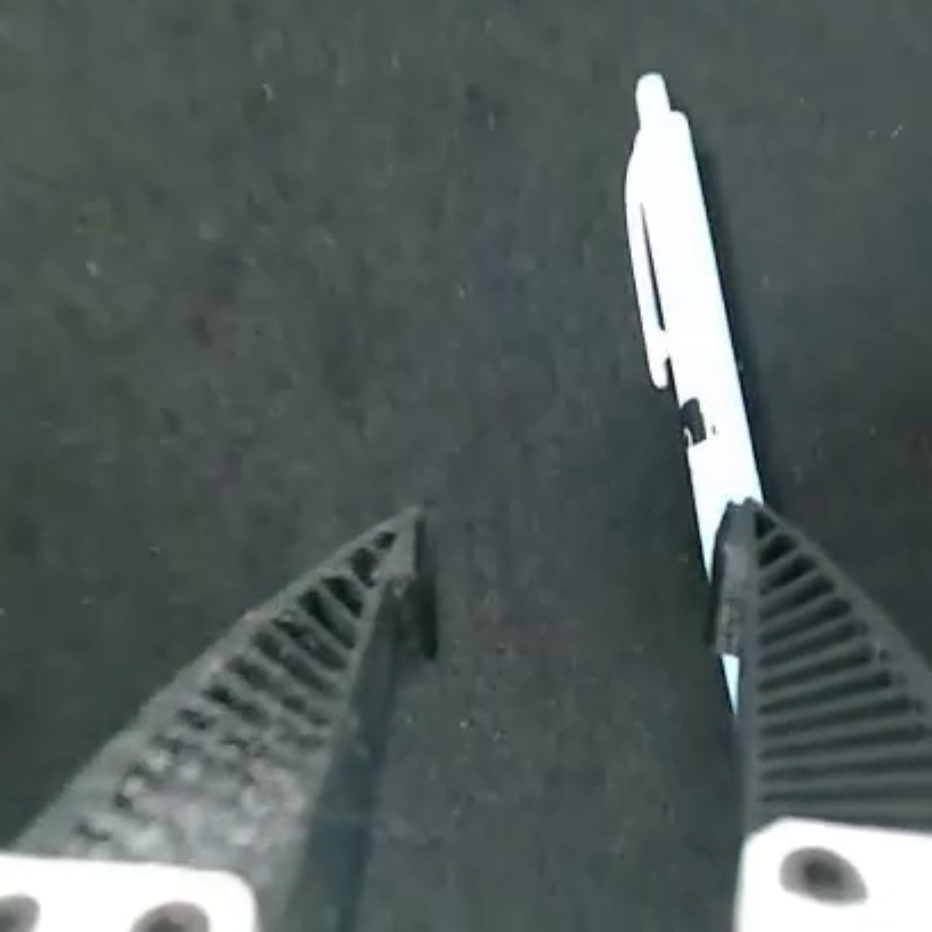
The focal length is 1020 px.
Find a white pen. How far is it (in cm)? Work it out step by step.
Location: (680, 306)
Opposite edges: (643, 330), (725, 314)
Size in pixels = √((725 − 643)² + (330 − 314)²) = 84 px
Real size ≈ 1.5 cm
Distance from the camera = focal length × real size / size in pixels = 1020 × 1.5 / 84 = 18.2 cm
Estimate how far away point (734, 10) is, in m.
0.202
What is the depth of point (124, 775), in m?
0.088
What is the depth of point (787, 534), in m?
0.122
